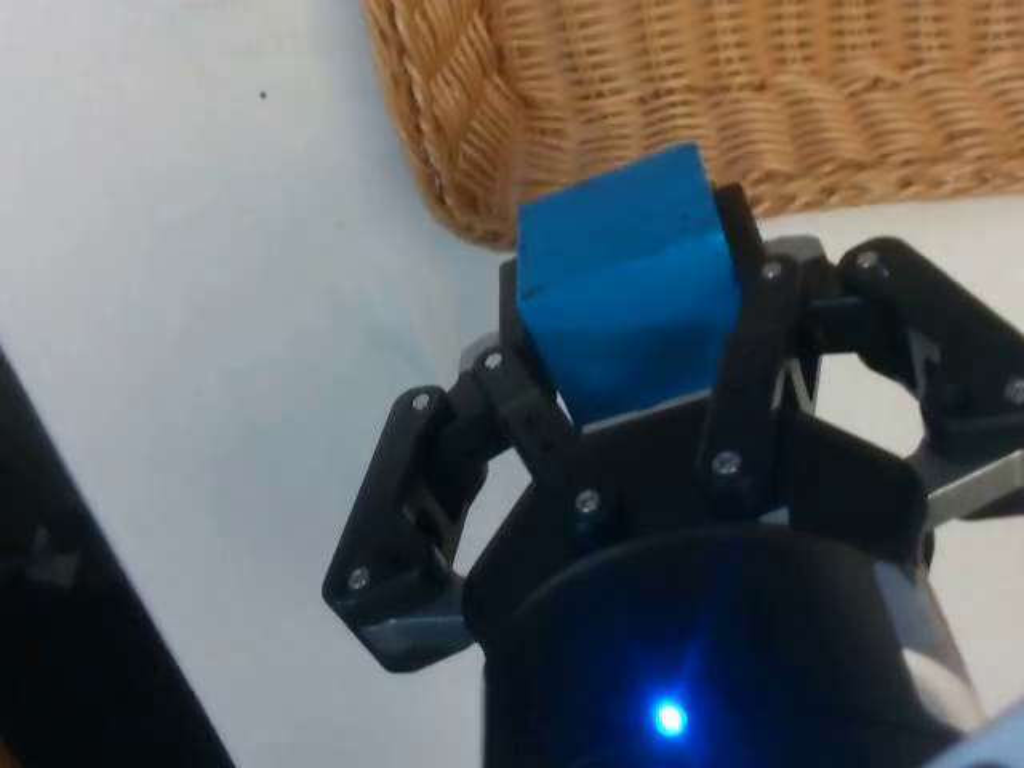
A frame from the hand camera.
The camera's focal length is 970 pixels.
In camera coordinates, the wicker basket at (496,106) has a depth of 37.5 cm.
